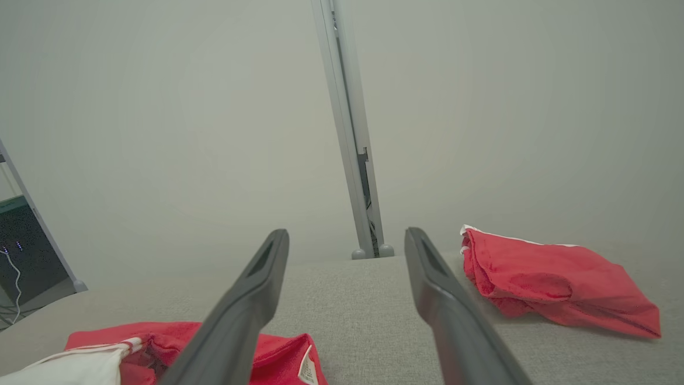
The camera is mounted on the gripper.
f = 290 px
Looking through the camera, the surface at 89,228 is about 817 millimeters away.
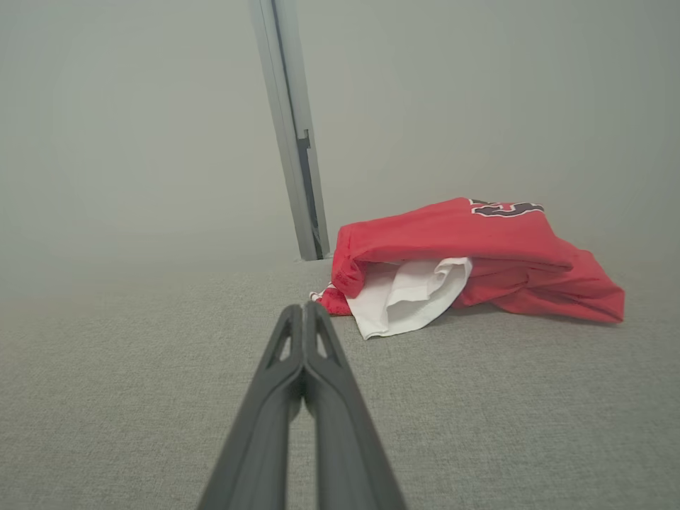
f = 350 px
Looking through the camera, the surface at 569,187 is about 719 millimeters away.
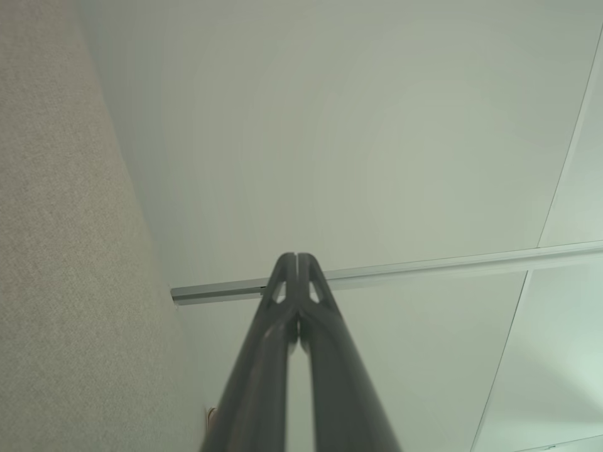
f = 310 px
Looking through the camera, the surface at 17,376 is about 173 millimeters away.
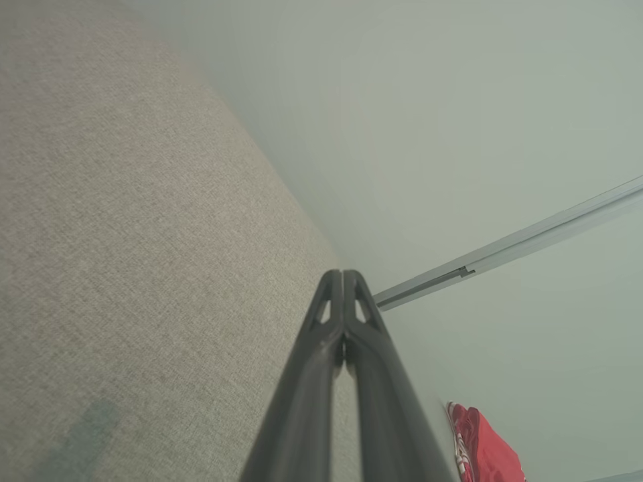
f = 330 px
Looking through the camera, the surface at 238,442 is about 188 millimeters away.
